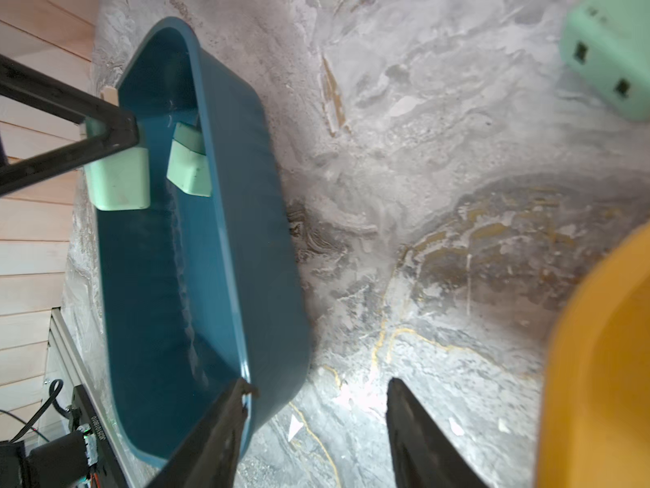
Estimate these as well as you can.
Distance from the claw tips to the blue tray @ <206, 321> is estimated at 7 inches.
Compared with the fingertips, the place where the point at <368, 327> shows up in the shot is higher.
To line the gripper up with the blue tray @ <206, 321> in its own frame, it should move 4 inches left and 3 inches down.
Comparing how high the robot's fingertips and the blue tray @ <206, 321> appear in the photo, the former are lower.
